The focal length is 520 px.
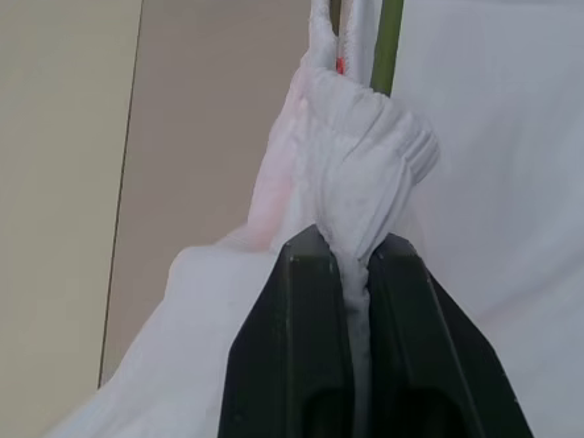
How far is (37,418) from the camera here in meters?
0.28

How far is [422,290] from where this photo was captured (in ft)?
0.23

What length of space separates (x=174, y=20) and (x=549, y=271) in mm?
291

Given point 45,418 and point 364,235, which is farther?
point 45,418

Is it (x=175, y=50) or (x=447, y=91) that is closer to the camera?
(x=447, y=91)

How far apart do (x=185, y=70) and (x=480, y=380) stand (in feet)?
1.04

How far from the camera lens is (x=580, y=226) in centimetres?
23.1

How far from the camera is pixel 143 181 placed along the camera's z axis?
1.039 ft

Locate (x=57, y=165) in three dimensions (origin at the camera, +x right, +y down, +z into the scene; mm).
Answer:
(-158, -36, 349)

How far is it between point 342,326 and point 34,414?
0.886ft

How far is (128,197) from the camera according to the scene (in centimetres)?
31.5

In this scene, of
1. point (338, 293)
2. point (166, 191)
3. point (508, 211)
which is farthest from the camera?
point (166, 191)

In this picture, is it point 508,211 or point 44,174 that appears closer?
point 508,211

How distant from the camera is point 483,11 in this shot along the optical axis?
287 millimetres

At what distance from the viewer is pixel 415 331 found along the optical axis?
6.6 centimetres

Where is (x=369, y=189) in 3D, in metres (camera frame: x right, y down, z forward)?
(0.012, -0.005, 0.081)

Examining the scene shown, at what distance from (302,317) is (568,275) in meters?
0.20

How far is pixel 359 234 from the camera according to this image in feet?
0.26

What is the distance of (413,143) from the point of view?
0.272 feet

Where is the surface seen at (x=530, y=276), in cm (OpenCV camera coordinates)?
(10.5, 2.5, 23.0)

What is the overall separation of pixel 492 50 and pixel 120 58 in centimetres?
24.9

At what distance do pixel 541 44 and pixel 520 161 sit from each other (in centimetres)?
6.9

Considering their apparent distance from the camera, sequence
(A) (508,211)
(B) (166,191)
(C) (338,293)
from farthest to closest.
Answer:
1. (B) (166,191)
2. (A) (508,211)
3. (C) (338,293)
